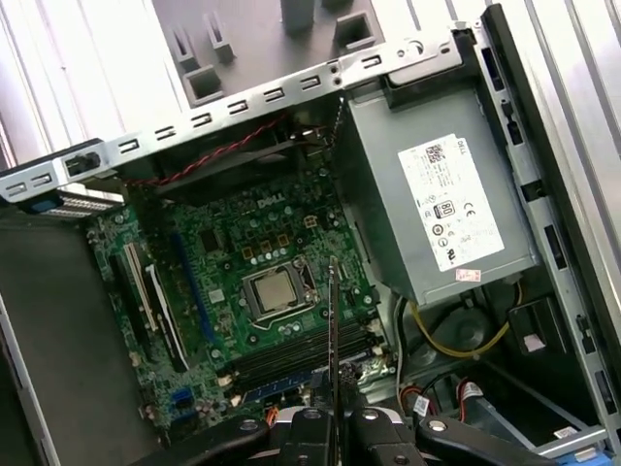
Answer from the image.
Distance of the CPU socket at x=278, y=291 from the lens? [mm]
369 millimeters
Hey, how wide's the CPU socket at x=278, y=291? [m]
0.066 meters
